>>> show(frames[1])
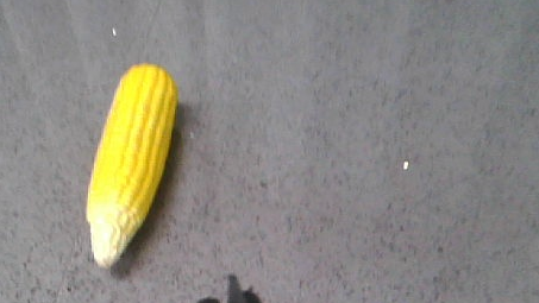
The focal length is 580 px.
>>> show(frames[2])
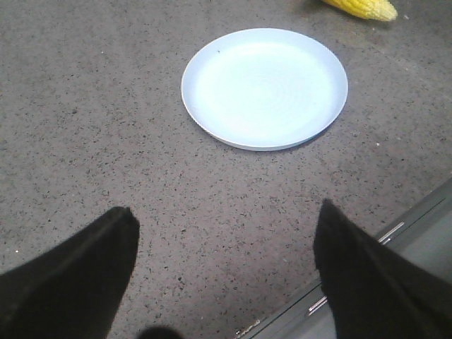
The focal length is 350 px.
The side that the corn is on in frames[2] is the right.
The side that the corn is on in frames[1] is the left.
